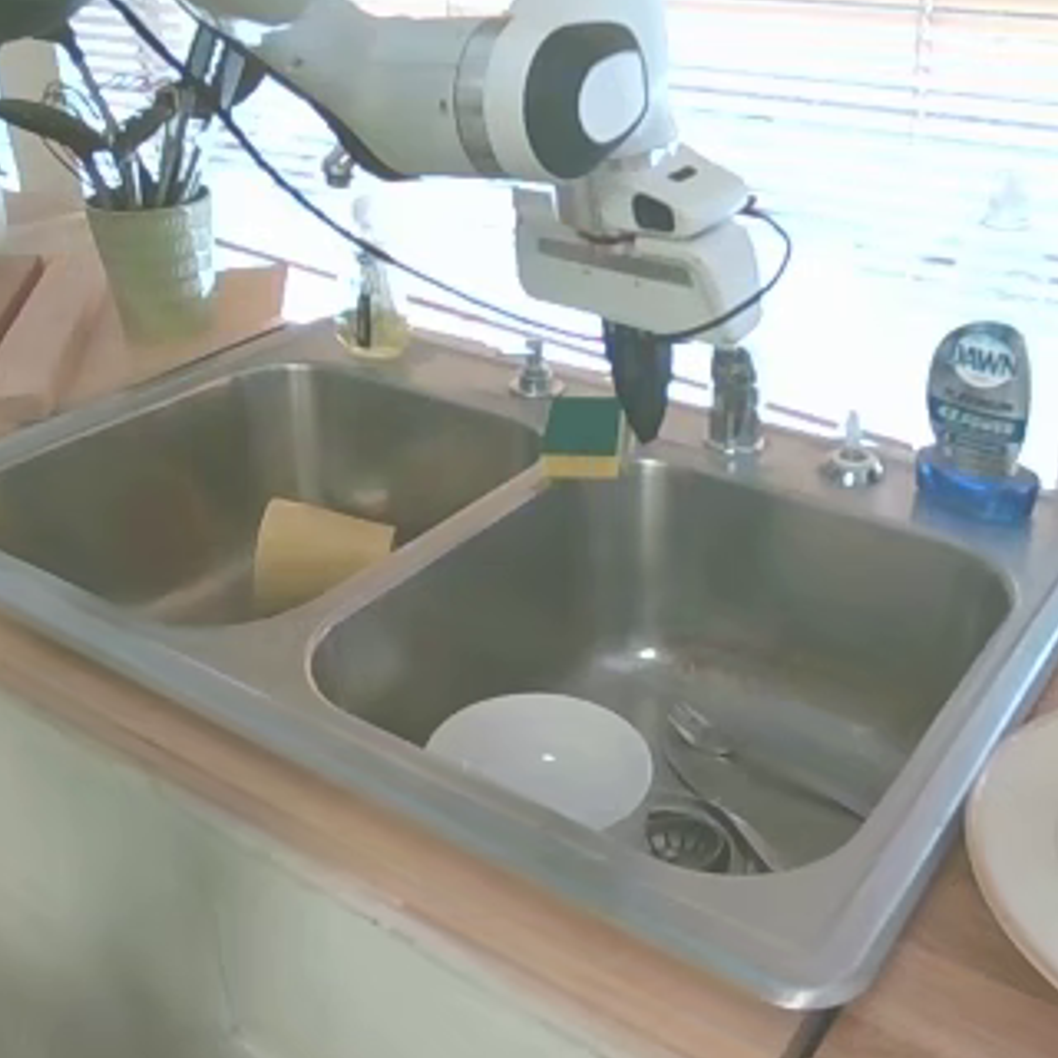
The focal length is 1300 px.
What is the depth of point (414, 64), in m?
0.728
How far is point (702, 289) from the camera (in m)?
0.800
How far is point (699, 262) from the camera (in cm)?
79.0
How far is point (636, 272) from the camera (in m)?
0.848
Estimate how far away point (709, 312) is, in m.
0.810
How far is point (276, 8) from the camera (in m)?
0.552
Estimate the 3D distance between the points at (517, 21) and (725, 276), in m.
0.198
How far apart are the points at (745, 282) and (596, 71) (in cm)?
17.3
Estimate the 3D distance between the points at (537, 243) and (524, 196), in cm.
3.5
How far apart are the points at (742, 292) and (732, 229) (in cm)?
4.0
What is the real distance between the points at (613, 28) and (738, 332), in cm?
20.1
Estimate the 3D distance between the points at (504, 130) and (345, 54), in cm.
10.2
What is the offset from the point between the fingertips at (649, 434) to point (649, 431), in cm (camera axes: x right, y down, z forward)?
-0.1, -0.2, -1.4
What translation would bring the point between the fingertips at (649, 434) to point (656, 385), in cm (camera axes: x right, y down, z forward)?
0.3, -3.4, -3.3
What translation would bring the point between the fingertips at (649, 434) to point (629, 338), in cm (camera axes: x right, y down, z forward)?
-1.6, -6.6, -4.9
